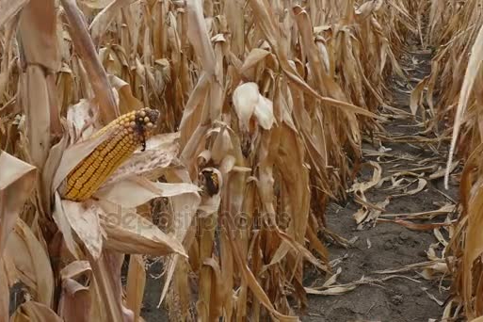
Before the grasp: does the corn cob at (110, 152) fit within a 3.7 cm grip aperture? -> no
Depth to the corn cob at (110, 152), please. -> 131.9 cm or so.
